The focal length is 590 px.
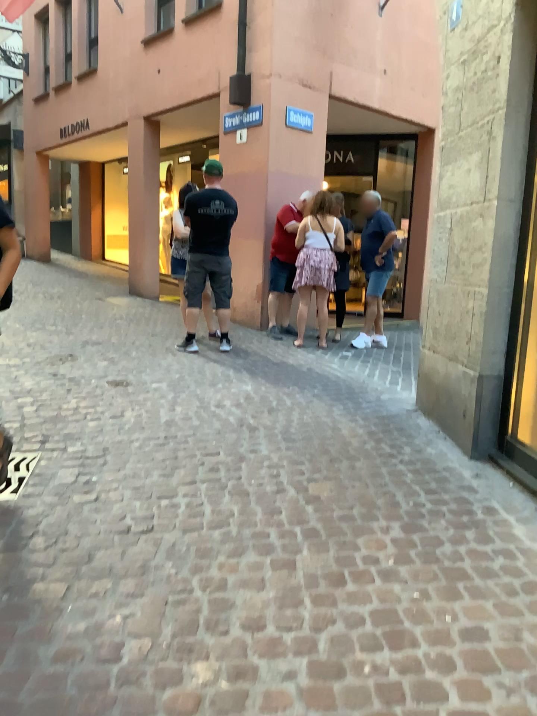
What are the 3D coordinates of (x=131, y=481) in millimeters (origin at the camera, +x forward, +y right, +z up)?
(2820, -645, -621)

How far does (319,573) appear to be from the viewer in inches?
83.2

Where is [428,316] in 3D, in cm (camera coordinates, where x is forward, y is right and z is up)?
(391, 105, 22)

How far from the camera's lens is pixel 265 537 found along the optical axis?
2.36 metres

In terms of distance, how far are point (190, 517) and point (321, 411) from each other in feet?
5.67

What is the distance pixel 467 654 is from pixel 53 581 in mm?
1327

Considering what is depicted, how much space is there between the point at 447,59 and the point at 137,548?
132 inches

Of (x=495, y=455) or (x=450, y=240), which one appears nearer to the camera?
(x=495, y=455)

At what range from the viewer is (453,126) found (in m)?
3.56

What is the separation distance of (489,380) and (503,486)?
1.78ft

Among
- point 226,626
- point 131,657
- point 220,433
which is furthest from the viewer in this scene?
point 220,433

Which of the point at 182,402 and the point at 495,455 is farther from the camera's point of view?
the point at 182,402

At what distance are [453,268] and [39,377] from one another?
3.07 meters

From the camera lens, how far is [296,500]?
8.84ft

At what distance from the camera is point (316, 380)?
190 inches

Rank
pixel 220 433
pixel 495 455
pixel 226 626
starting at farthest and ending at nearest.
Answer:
1. pixel 220 433
2. pixel 495 455
3. pixel 226 626

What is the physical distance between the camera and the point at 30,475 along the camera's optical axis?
2846mm

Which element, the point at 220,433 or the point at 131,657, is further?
the point at 220,433

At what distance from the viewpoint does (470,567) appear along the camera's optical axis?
2.19m

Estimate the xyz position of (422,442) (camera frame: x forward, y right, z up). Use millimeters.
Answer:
(3555, 926, -549)

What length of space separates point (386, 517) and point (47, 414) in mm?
2238

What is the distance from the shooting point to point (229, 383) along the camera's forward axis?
462 centimetres

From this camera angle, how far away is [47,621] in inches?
70.8
